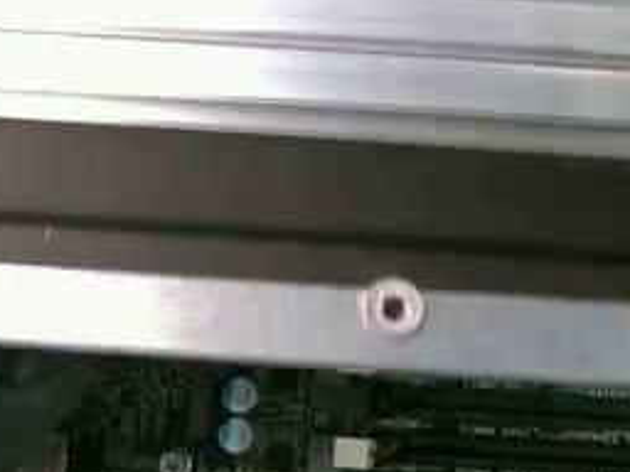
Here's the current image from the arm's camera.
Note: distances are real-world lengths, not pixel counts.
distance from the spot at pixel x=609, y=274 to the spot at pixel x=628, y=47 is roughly 19.3 cm
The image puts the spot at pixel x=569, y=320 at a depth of 7.7 cm.
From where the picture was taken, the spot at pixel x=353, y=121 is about 25.7 cm away.
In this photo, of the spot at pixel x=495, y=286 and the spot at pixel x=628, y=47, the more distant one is the spot at pixel x=628, y=47.
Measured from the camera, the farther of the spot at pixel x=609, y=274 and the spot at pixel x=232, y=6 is the spot at pixel x=232, y=6.
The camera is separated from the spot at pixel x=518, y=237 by 7.7 cm.
